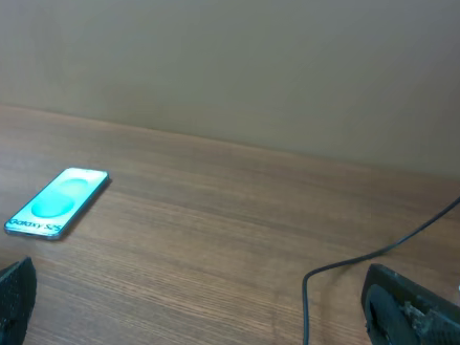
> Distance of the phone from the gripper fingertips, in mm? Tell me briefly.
345 mm away.
